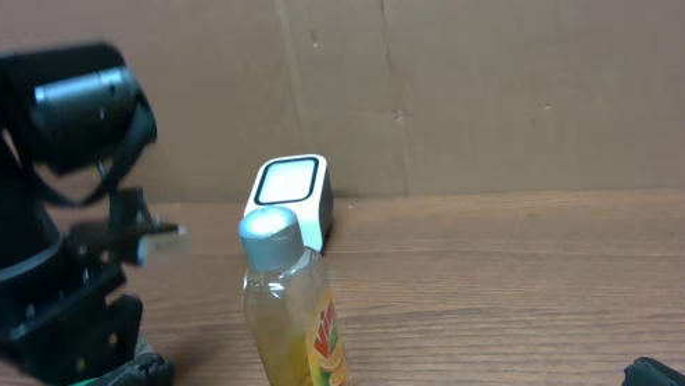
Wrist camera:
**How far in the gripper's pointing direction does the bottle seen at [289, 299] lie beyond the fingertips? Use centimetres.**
around 12.8cm

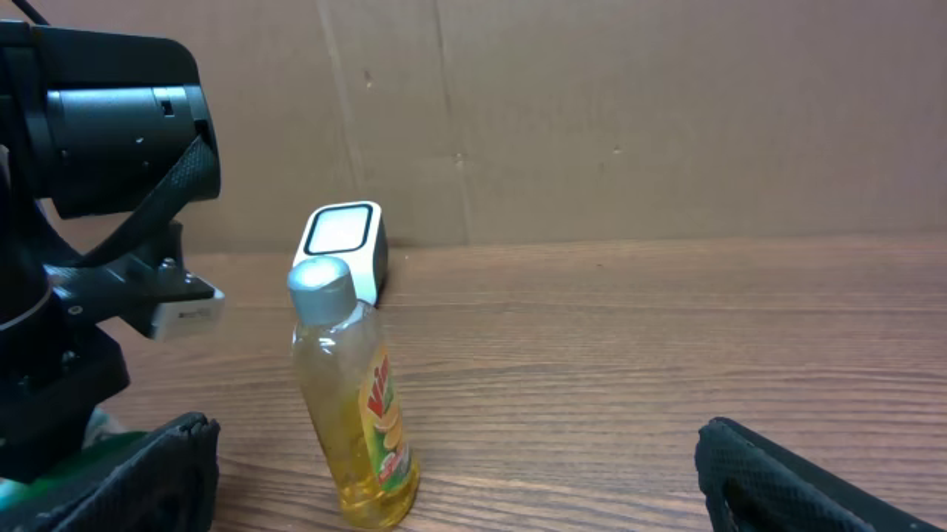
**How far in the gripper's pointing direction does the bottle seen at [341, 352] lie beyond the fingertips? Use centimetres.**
around 12.9cm

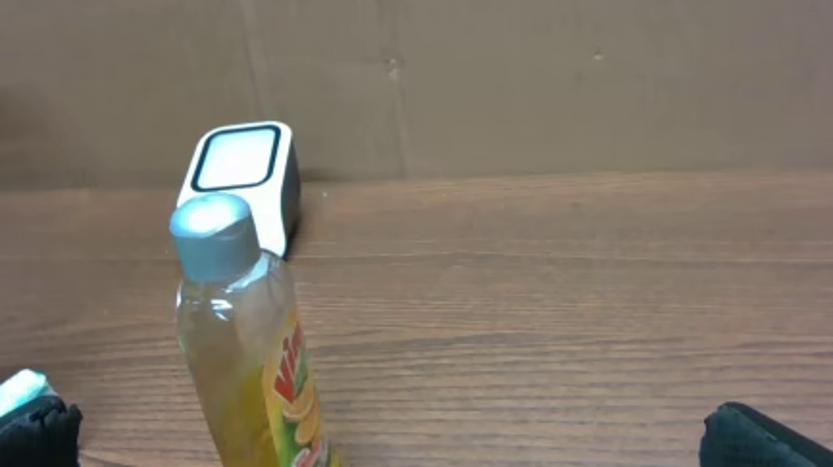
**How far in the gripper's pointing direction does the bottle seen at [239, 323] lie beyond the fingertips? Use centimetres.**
around 12.8cm

